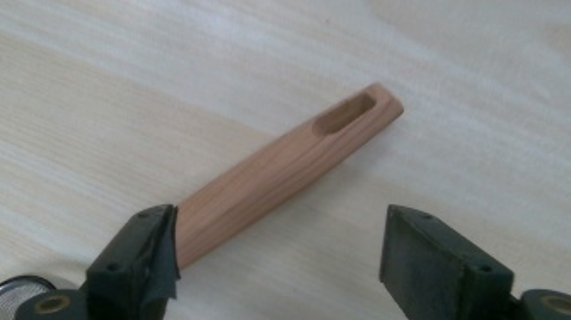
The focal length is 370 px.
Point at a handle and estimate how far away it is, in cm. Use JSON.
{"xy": [246, 191], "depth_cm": 13.2}
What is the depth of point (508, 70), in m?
0.126
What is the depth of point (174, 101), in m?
0.150
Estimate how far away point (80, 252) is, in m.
0.164
